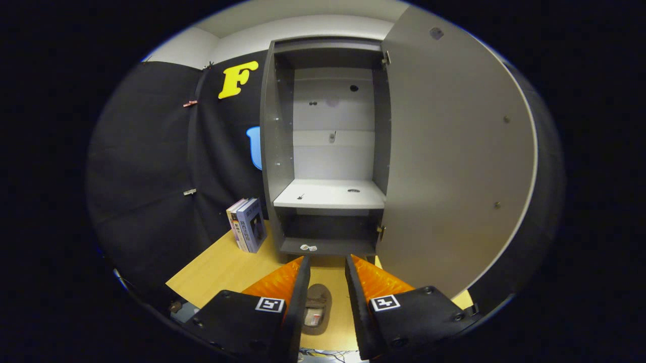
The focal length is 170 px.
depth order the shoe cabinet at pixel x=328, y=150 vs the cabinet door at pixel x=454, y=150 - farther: the shoe cabinet
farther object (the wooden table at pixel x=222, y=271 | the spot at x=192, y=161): the spot at x=192, y=161
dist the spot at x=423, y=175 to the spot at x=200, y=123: 113.4cm
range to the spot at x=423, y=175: 26.6cm
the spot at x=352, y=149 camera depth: 66.6cm
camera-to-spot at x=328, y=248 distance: 52.4cm
